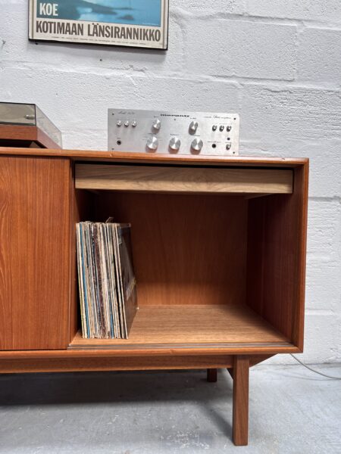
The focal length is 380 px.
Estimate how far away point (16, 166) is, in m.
0.902
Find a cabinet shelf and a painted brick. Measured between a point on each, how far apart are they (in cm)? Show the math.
Cabinet shelf: at (190, 328), depth: about 108.1 cm
Painted brick: at (241, 49), depth: about 134.2 cm
Offset across the image: about 93.0 cm
Depth offset = 134.2 - 108.1 = 26.1 cm
Total distance = sqrt(offset across the image^2 + depth offset^2) = sqrt(93.0^2 + 26.1^2) = 96.6 cm
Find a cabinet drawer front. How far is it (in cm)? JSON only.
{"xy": [183, 179], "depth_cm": 96.3}
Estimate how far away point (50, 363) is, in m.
0.953
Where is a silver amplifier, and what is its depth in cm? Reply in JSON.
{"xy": [173, 132], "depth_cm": 100.2}
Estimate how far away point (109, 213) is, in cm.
129.8
